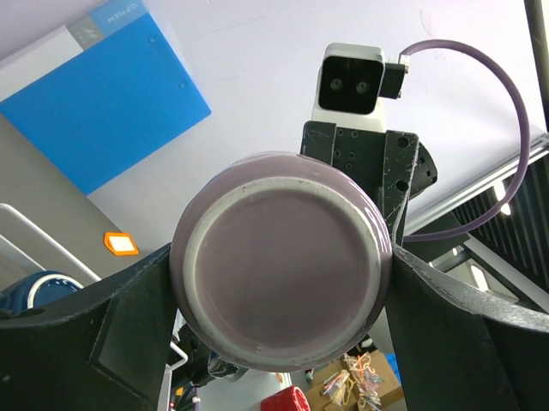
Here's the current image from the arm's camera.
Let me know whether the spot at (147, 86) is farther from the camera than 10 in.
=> yes
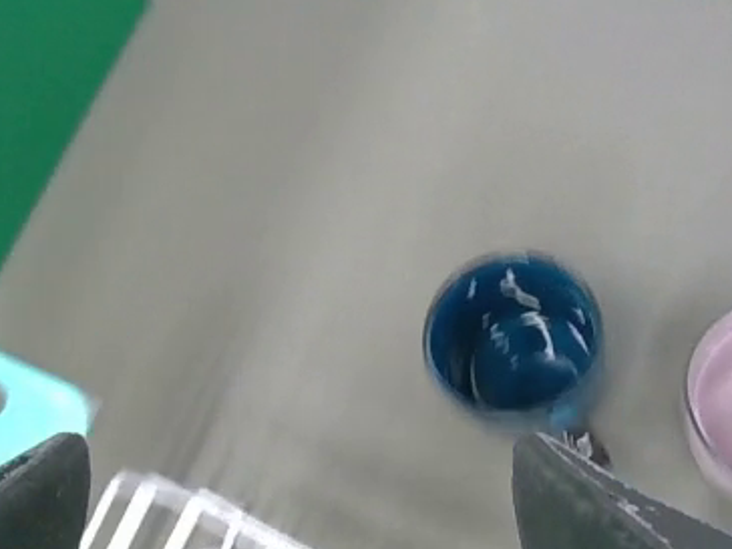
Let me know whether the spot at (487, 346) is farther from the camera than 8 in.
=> yes
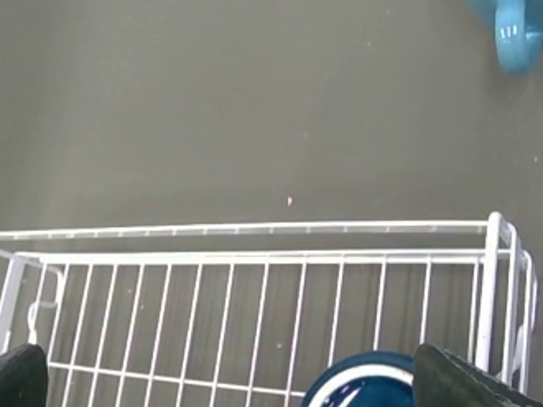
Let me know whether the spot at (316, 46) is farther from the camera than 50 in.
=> no
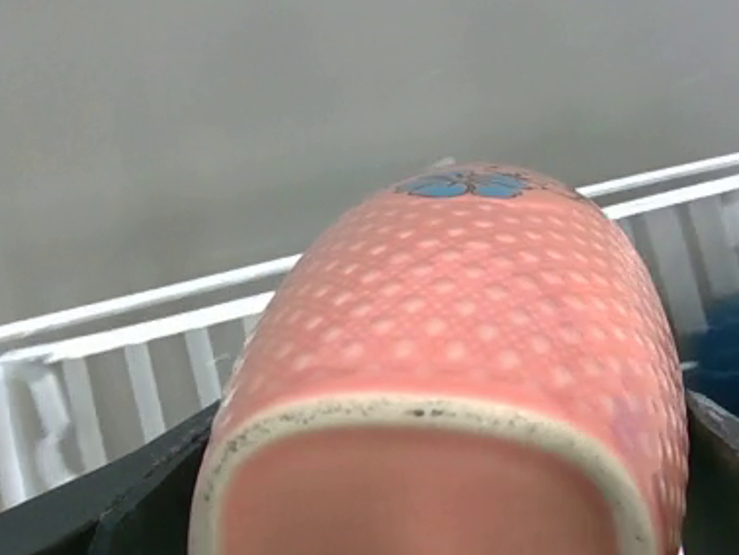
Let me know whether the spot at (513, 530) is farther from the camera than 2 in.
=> yes
